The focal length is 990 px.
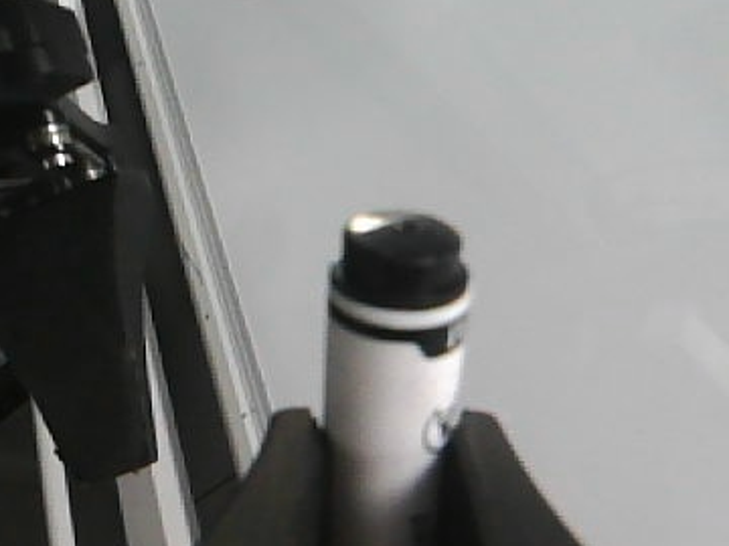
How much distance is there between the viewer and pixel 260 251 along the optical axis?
417 mm

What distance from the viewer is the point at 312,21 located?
0.47m

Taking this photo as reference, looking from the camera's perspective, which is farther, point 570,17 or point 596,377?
point 570,17

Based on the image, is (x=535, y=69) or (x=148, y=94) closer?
(x=535, y=69)

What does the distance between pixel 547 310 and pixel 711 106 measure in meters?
0.09

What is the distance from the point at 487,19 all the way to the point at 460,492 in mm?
321

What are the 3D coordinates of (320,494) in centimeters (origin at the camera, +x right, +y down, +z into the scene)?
(-0.4, 2.3, 10.2)

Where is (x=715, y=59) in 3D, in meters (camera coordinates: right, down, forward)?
(0.118, -0.072, 0.326)

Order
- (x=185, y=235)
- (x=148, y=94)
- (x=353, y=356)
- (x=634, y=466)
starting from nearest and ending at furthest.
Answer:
(x=353, y=356)
(x=634, y=466)
(x=185, y=235)
(x=148, y=94)

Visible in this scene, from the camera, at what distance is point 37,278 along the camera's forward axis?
0.813ft

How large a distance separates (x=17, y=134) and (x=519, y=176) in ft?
0.59

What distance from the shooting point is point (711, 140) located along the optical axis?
12.40 inches

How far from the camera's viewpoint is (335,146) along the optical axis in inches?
16.42

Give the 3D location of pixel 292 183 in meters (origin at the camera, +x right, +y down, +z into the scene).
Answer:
(-0.031, -0.039, 0.424)

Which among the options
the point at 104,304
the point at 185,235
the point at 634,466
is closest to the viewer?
the point at 104,304

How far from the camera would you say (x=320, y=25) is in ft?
1.51

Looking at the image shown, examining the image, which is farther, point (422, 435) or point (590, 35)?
point (590, 35)

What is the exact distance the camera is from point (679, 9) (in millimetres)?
343

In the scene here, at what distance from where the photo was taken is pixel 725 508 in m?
0.27

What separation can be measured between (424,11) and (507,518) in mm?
354

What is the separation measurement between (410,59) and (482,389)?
15.4 cm

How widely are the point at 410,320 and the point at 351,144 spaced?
0.33 m

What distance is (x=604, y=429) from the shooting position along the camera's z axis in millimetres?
299
